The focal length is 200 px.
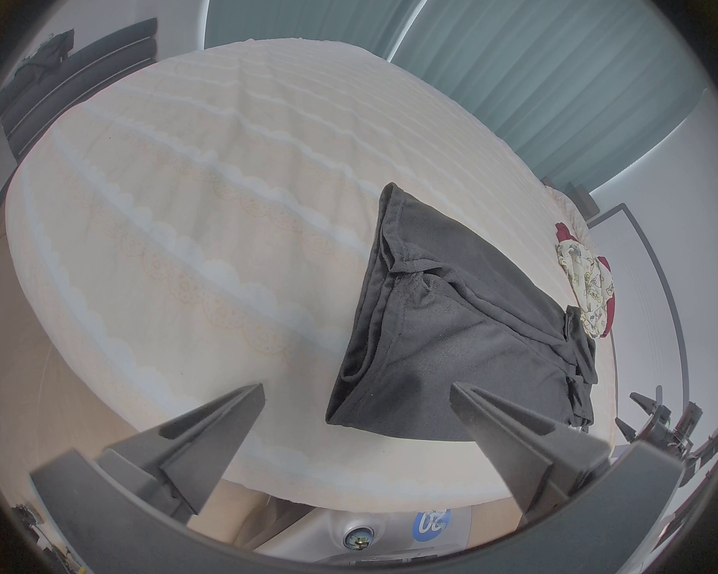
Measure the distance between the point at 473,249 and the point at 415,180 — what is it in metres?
0.12

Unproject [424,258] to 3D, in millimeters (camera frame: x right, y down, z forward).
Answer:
(54, -24, 163)

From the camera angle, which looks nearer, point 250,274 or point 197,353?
point 197,353

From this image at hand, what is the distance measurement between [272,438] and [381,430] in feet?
0.21

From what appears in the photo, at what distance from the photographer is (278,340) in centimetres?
11.3

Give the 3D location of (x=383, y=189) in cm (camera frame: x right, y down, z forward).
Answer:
(2.5, -10.0, 19.6)

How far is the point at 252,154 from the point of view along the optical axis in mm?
157

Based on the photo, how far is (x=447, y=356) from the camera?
0.14m

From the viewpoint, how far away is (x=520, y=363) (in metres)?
0.18

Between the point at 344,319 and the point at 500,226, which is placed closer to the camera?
the point at 344,319

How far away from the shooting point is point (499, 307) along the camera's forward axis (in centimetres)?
19.2

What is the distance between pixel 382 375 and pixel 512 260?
29.6 cm

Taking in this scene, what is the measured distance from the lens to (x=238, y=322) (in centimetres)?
10.7

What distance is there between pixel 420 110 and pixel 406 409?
2.022ft

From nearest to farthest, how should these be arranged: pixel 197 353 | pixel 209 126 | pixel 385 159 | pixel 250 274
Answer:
pixel 197 353 → pixel 250 274 → pixel 209 126 → pixel 385 159

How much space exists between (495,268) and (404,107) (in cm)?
42.2

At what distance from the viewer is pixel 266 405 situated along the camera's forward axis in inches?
3.80

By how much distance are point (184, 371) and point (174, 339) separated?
19 millimetres

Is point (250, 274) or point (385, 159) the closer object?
point (250, 274)

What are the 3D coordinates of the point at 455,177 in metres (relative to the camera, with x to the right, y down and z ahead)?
(0.161, -0.183, 0.298)

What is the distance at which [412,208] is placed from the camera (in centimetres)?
18.4

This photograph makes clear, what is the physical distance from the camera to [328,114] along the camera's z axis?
232mm

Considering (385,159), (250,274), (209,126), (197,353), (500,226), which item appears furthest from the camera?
(500,226)
